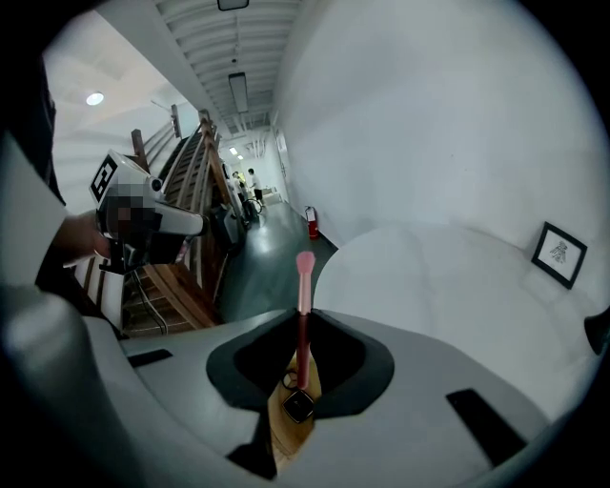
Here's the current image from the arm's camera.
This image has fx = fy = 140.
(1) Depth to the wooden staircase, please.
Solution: 0.68m
